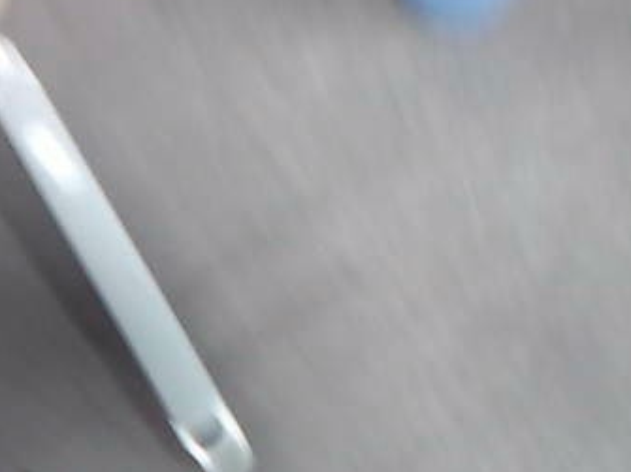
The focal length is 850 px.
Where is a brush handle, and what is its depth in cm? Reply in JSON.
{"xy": [206, 427], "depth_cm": 30.5}
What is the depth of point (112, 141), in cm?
33.7
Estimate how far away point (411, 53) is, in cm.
38.0
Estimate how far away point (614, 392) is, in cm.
35.3
